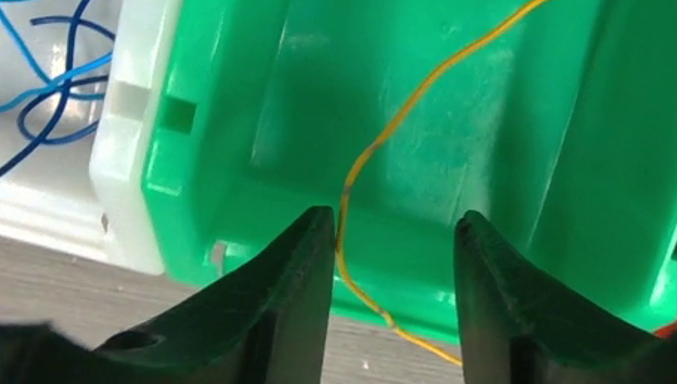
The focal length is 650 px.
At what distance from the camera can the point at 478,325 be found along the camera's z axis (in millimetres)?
108

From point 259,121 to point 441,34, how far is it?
0.209ft

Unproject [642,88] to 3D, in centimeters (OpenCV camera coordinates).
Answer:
(7.9, -2.7, 15.9)

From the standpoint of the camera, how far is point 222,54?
12.9cm

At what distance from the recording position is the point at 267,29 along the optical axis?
17.3 cm

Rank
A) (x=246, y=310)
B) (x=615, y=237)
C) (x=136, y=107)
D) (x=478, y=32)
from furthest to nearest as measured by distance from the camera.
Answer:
(x=478, y=32)
(x=615, y=237)
(x=136, y=107)
(x=246, y=310)

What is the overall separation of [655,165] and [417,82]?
3.23 inches

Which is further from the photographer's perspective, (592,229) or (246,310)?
(592,229)

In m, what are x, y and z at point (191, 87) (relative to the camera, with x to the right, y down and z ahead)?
(-0.029, -0.021, 0.130)

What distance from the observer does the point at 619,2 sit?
18.5 centimetres

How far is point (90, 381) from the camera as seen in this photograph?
45mm

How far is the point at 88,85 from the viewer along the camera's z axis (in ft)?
0.663

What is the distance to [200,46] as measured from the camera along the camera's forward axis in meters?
0.128

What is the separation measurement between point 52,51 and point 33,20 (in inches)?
0.41

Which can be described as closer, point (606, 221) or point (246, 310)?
point (246, 310)

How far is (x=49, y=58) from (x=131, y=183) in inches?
3.48

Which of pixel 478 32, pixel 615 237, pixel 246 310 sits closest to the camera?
pixel 246 310

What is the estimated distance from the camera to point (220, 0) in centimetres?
12.5

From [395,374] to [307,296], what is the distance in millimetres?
128

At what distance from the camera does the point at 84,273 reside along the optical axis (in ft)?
0.740

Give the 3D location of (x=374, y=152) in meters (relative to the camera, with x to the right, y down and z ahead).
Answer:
(0.012, -0.013, 0.209)

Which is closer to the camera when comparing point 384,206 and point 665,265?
point 665,265

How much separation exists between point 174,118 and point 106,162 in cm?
1.7
